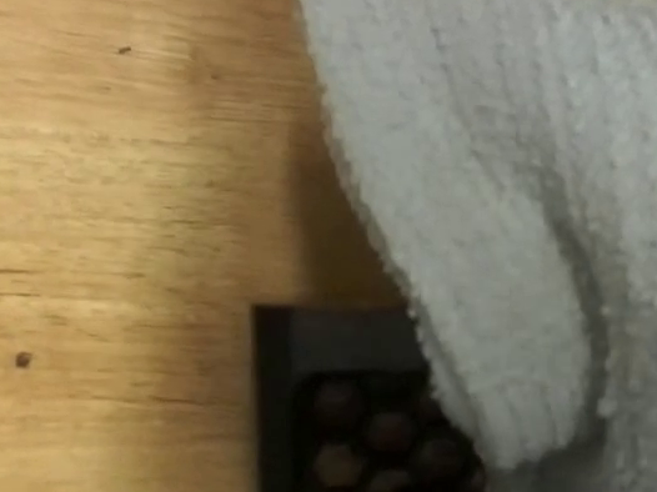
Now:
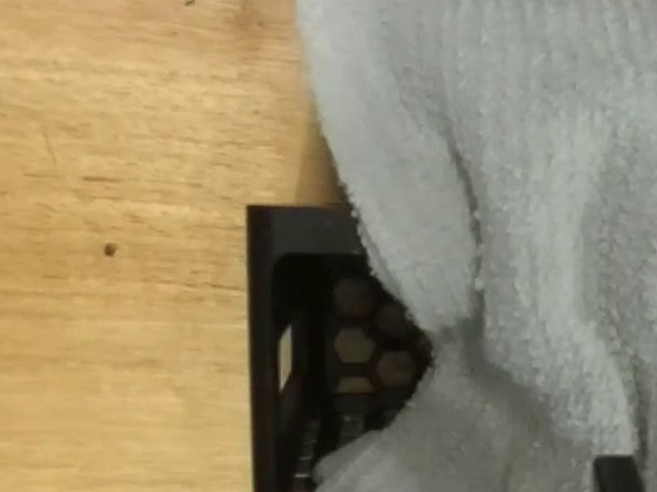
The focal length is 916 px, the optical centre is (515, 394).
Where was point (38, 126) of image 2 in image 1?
out of view
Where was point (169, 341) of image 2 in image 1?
[101, 472]
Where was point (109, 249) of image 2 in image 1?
[22, 359]
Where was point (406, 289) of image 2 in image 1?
[490, 417]
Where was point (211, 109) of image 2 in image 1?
[154, 181]
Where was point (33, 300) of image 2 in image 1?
out of view
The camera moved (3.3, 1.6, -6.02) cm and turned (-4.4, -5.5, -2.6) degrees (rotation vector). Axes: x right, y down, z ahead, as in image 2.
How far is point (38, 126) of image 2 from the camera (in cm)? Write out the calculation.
Same point in image 1: out of view, so can't triangulate
Depth ≈ 30.8 cm
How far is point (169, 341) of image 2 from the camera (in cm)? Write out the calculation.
Same point in image 1: (101, 472)
Lens distortion: small
Corrected for the turn = (101, 472) rotated by (4.4, 5.5, 2.6) degrees = (202, 384)
Disparity in y = 384 - 341 = 43 px
Pixels from centre = 384 - 394 = -10 px
Depth = (focal length × move down - pixels from centre × move ahead) / disparity = (916 × 1.6 - (-10) × (-6.02)) / 43 = (1465.6 - 60.2) / 43 = 1405.4 / 43 = 32.7 cm
